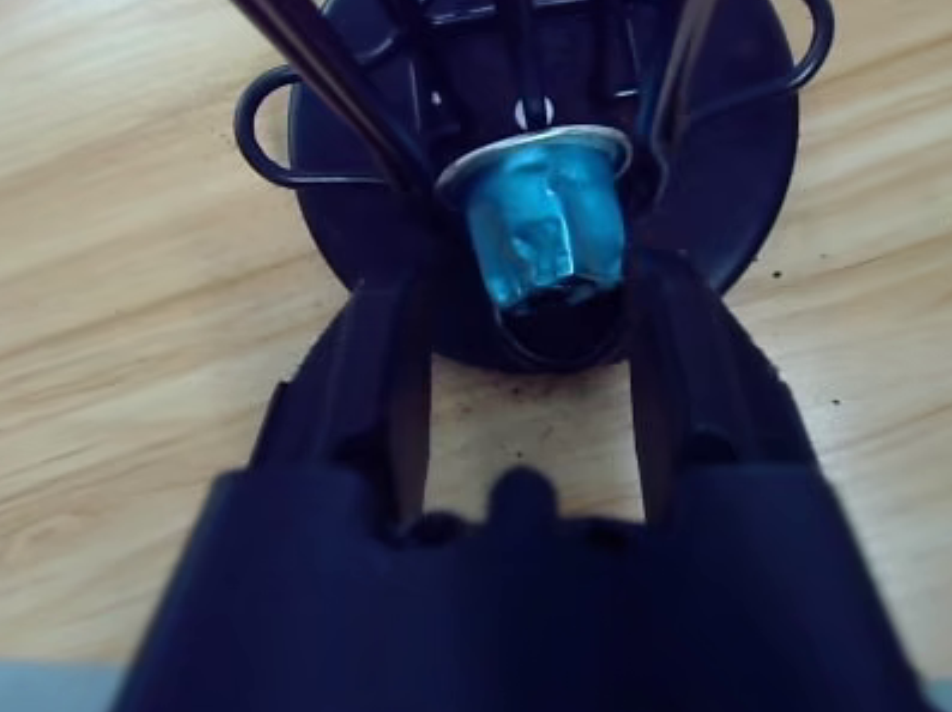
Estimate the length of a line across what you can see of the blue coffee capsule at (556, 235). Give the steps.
True size ≈ 3.0 cm
Edge pixels: (523, 135), (578, 301)
Size in the image = √((578 − 523)² + (301 − 135)²) = 175 px
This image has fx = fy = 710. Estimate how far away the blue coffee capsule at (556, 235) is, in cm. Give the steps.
Distance from the camera = focal length × true size / size in the image = 710 × 3.0 / 175 = 12.2 cm
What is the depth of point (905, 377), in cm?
14.9
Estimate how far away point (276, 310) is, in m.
0.163
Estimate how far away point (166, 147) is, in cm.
17.0
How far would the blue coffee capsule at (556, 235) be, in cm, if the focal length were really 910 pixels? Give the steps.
Distance from the camera = focal length × true size / size in the image = 910 × 3.0 / 175 = 15.6 cm
